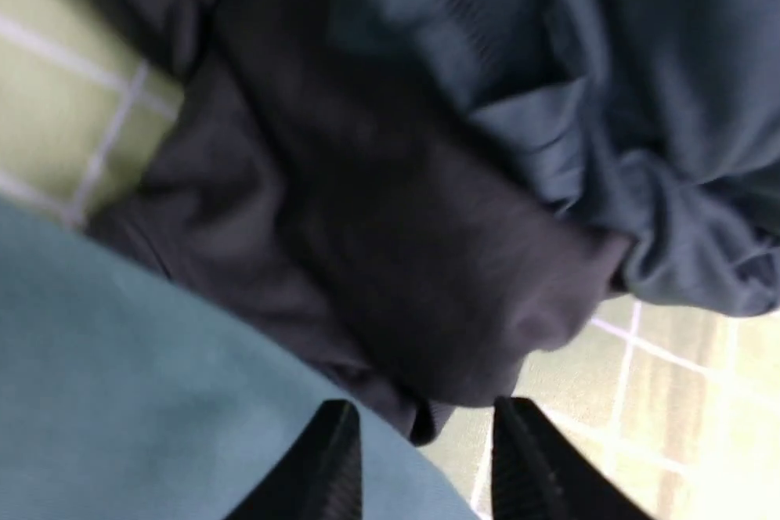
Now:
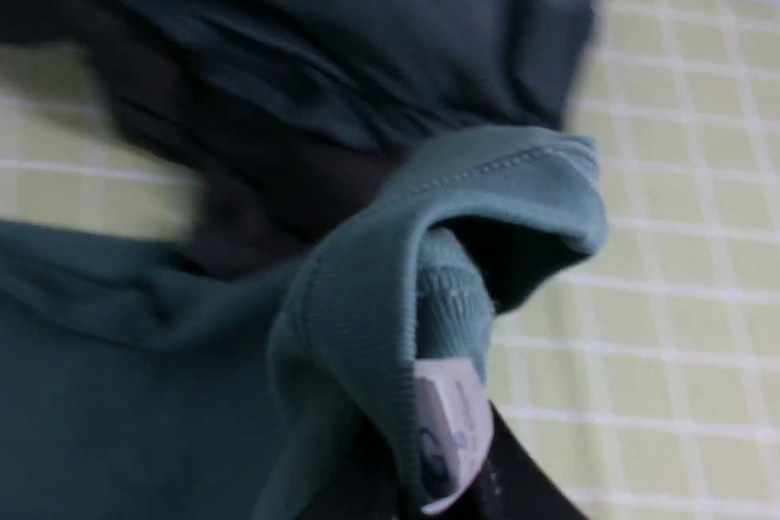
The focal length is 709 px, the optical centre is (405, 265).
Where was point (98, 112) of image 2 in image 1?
out of view
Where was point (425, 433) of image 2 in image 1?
moved
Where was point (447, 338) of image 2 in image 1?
moved
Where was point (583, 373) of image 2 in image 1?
out of view
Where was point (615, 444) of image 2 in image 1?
out of view
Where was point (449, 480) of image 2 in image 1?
on the gripper
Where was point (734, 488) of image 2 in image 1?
out of view
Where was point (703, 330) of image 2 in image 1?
out of view
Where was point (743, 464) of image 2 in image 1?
out of view
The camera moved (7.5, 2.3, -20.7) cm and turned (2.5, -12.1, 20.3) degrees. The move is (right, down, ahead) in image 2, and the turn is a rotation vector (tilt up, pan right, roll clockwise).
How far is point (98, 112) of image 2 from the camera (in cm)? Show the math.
Same point in image 1: out of view, so can't triangulate
Estimated depth: about 41.2 cm
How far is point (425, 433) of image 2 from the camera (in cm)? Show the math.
Same point in image 1: it moved, so can't triangulate
Estimated depth: about 8.5 cm
